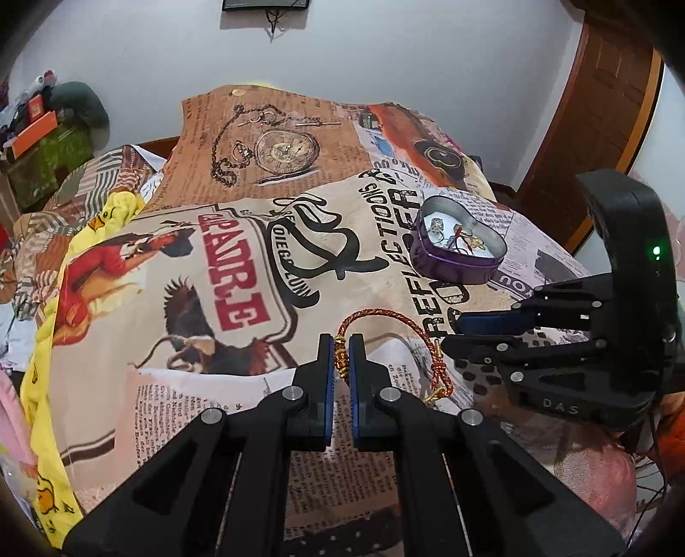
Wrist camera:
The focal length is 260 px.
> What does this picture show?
A black gripper holds a red and gold braided cord over a bed with a newspaper-style printed cover, with an open purple tin and a second black gripper nearby.
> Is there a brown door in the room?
Yes, on the right
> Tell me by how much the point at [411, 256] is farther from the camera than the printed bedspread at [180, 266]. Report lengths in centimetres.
5.1
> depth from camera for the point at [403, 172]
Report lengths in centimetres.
42.7
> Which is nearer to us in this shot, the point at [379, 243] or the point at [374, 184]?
point at [379, 243]
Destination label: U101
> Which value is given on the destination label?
U101
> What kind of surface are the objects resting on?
A bed with a printed cover
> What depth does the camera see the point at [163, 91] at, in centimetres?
82.8
